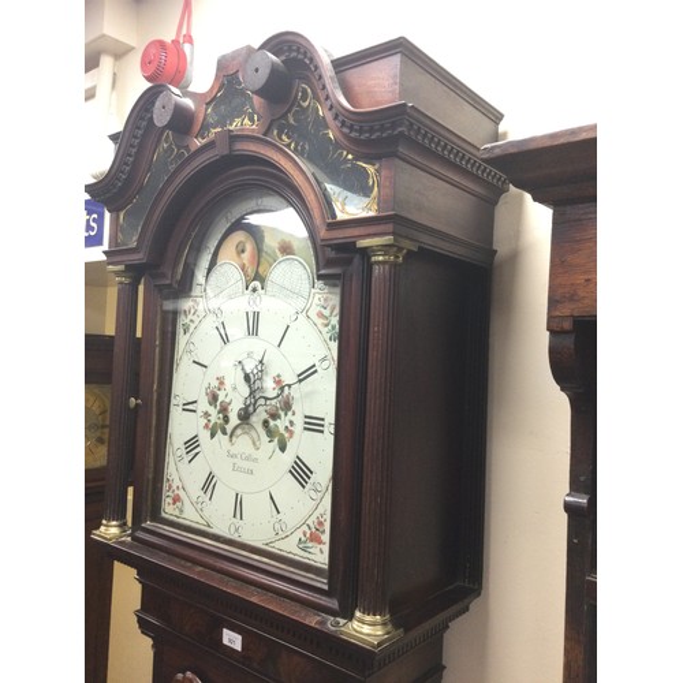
[request] What is the depth value of the blue sign?
[reply] 74.5 in
[request] Camera distance of the arched clock dial located at (254, 387)?
[reply] 47.7 in
[request] depth from camera for the reeded column located at (380, 447)
[reply] 41.7 in
[request] Of the surface at (396, 111) and the surface at (213, 155), which lies nearer to the camera?
[reply] The surface at (396, 111)
